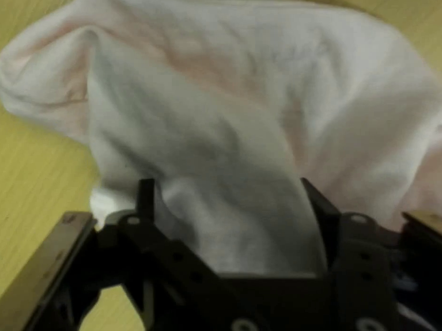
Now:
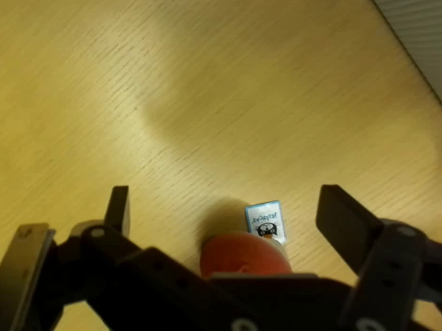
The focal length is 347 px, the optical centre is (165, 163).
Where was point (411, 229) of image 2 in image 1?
on the gripper
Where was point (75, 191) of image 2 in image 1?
hidden
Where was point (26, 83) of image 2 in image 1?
out of view
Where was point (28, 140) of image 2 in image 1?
out of view
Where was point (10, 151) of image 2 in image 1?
out of view
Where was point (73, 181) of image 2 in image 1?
[40, 239]
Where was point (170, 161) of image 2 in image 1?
hidden
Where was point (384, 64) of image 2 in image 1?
out of view
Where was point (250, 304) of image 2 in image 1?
on the gripper
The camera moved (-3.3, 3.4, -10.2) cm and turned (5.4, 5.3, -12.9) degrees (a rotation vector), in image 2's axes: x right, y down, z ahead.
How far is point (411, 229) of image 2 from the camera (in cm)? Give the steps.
Match in image 1: it moves with the camera, so can't triangulate
Estimated depth ≈ 11.7 cm
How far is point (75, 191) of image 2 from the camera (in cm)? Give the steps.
Match in image 1: hidden, so can't triangulate
Estimated depth ≈ 33.2 cm
